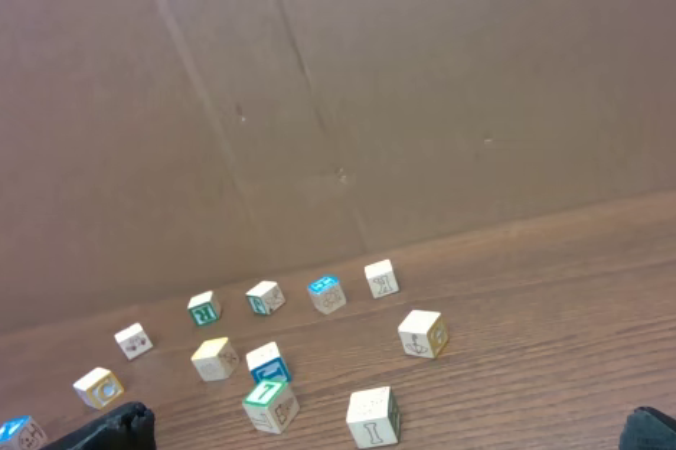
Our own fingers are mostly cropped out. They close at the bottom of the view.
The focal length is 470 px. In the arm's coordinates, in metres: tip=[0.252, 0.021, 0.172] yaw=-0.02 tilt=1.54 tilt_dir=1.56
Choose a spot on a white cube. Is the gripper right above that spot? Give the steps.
White cube: at (372, 416)
Where the gripper would land: below the picture
Gap right in the picture ≈ -0.066 m
Gap up in the picture ≈ 0.173 m
Picture right, in the arm's axes = (cos(yaw), sin(yaw)) = (cos(-0.02), sin(-0.02)) = (1.000, -0.020)
Picture up, in the arm's axes = (-sin(yaw), cos(yaw)) = (0.020, 1.000)
Move = gap right × picture right + gap up × picture up = -0.066 × (1.000, -0.020) + 0.173 × (0.020, 1.000) = (-0.063, 0.174) m
New position = tip + move = (0.252, 0.021) + (-0.063, 0.174) = (0.189, 0.195) m
Distance to move = √((-0.063)² + 0.174²) = 0.185 m
Lined up (within 0.02 m)? 0.185 ≥ 0.02, so no
